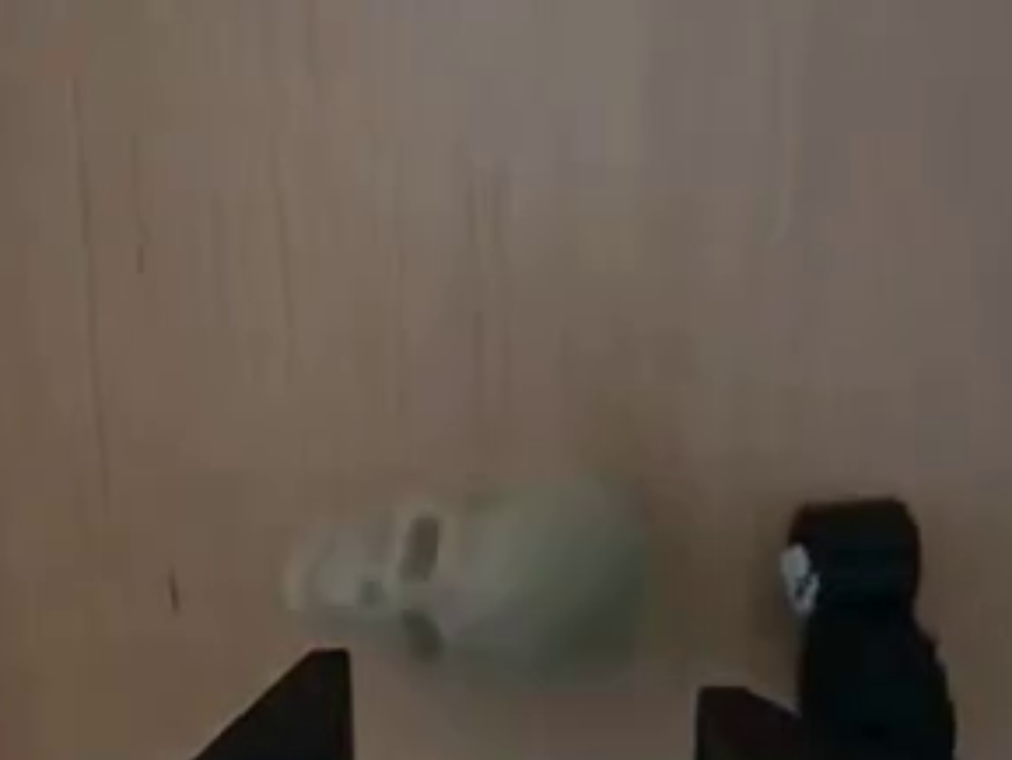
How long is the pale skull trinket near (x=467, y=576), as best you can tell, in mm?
roughly 38 mm

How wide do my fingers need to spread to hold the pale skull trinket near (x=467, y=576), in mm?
roughly 18 mm

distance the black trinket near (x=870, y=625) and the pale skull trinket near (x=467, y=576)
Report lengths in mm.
roughly 41 mm

